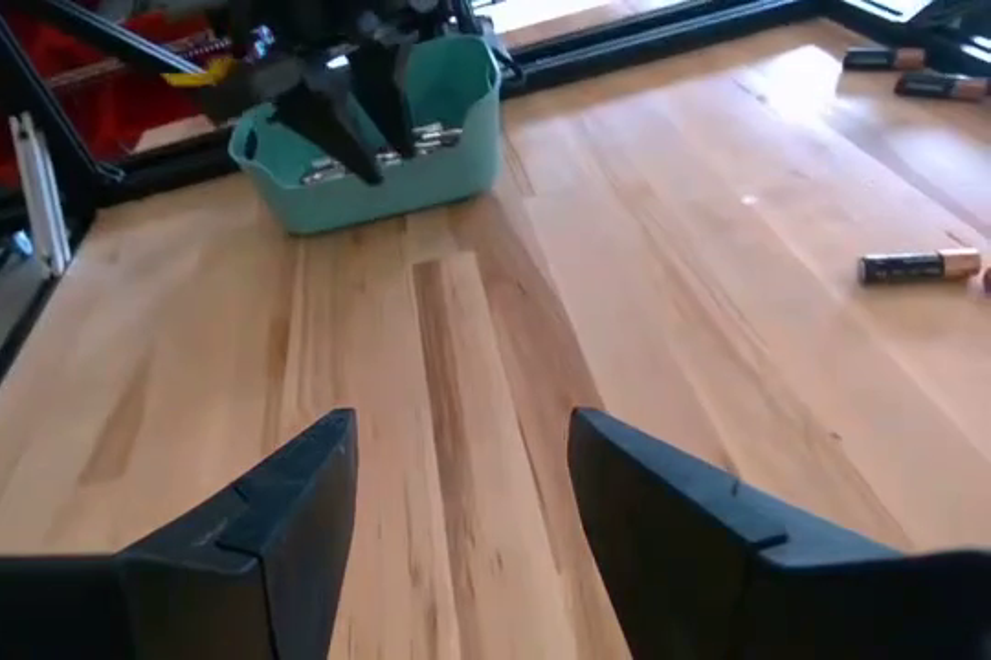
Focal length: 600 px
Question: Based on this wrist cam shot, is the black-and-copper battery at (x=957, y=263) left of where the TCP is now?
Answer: no

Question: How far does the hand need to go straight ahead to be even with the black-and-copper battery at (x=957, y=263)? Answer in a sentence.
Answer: The forward distance from the fingertips along the gripper's pointing direction to the black-and-copper battery at (x=957, y=263) is 0.193 metres.

